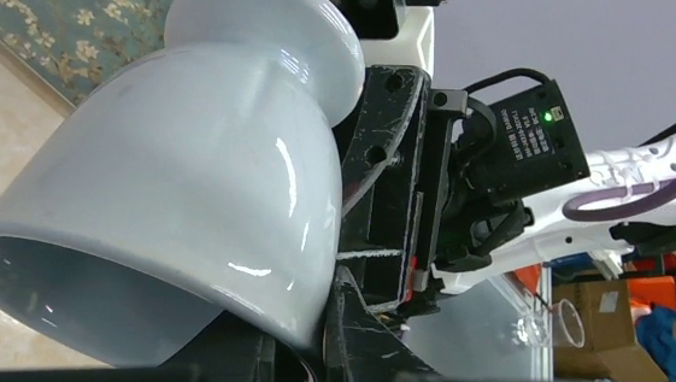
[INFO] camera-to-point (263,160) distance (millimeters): 117
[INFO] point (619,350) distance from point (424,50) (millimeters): 2870
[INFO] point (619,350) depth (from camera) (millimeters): 2632
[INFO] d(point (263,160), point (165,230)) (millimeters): 30
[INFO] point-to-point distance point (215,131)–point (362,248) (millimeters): 115
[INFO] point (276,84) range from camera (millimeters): 135
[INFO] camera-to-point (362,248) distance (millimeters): 216
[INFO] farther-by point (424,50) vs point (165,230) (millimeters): 150
